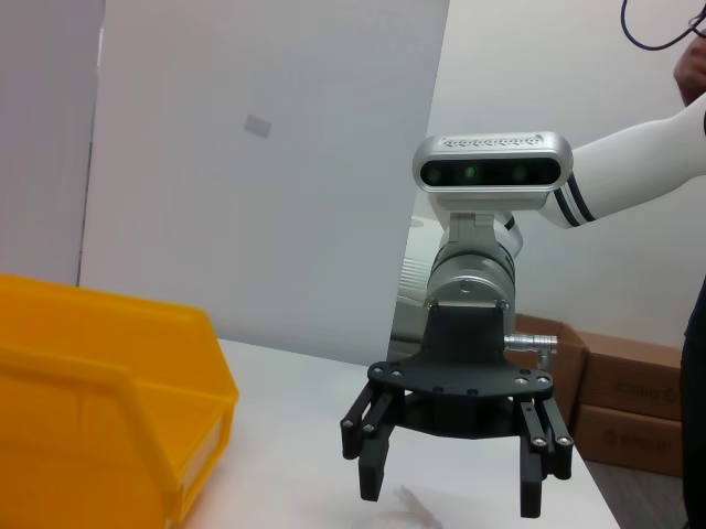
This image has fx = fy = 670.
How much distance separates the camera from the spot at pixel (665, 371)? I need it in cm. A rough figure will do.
257
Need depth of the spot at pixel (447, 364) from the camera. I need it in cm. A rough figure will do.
41
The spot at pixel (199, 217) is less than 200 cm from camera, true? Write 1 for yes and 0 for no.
1
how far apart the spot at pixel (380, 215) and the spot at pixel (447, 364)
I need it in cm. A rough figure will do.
45
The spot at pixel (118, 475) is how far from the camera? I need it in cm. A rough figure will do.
38
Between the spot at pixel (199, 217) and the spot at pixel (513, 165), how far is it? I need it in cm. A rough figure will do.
54
